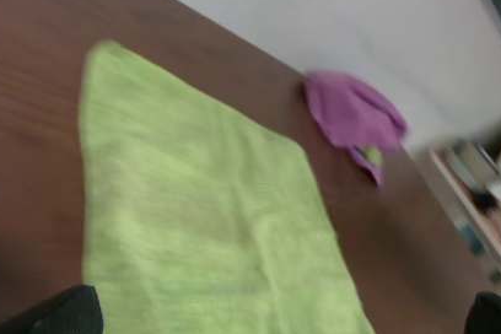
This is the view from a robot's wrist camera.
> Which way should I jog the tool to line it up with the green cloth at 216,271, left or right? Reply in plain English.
Left!
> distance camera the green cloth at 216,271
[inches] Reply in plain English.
Maybe 12.1 in.
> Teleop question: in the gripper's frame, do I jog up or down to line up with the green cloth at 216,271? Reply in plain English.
It's down.
